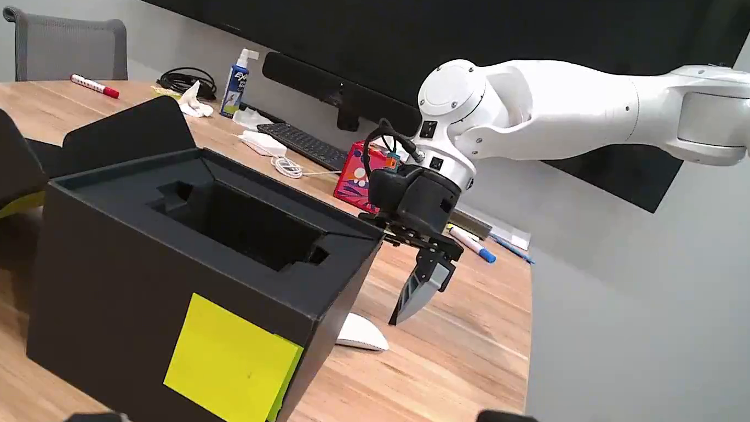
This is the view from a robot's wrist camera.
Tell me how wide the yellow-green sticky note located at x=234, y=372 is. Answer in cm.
Around 8.1 cm across.
